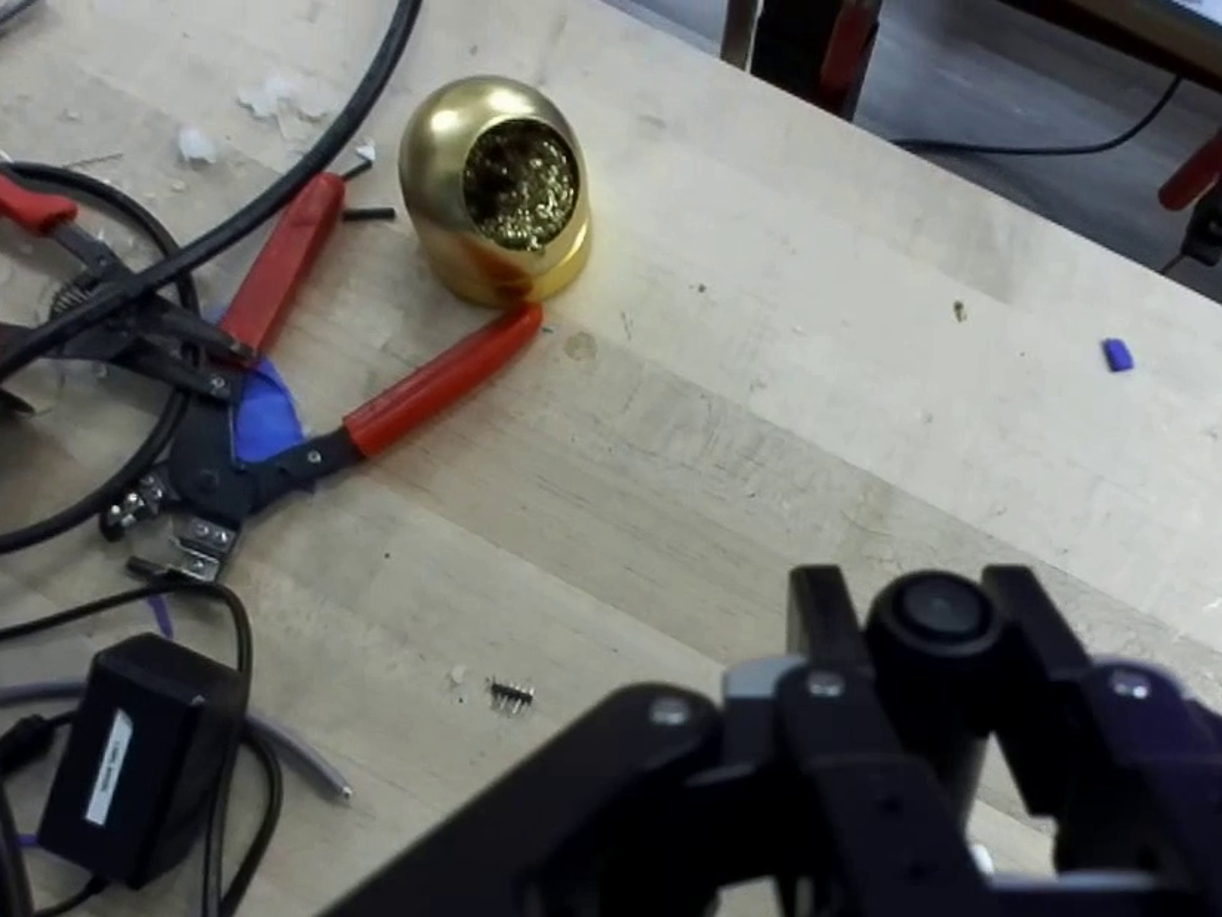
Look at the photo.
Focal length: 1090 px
<question>open gripper how much for the black adapter? No need to be exact. Tell me briefly.</question>
<answer>Around 0.05 metres, I'd say.</answer>
<question>Estimate the physical length of the black adapter from the picture. No need to be exact. Tell me briefly.</question>
<answer>around 0.07 metres</answer>
<question>is the gold tip cleaner over 0.03 metres wide</question>
<answer>yes</answer>
<question>Of the two, the black marker and the gold tip cleaner, which is closest to the camera? Tell me briefly.</question>
<answer>Closer: the black marker</answer>
<question>How far is the black adapter at (144, 757) located from the black marker at (941, 624)? No need to be exact. Tell me briefly.</question>
<answer>Somewhere around 0.29 metres.</answer>
<question>Estimate depth: the black adapter. No need to be exact. Tell me briefly.</question>
<answer>Its depth is about 0.33 metres.</answer>
